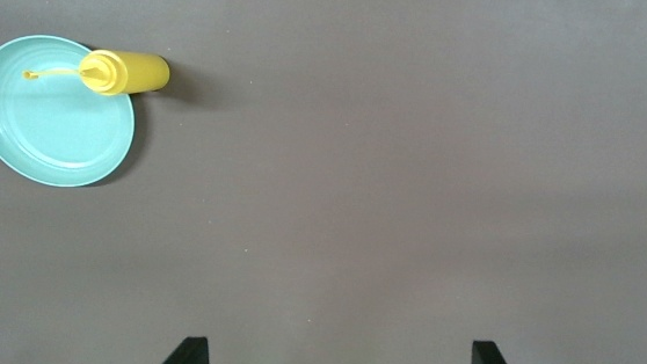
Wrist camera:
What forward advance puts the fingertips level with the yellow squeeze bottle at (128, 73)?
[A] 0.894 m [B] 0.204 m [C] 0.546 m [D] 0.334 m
D
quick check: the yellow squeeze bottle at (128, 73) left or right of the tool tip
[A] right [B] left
B
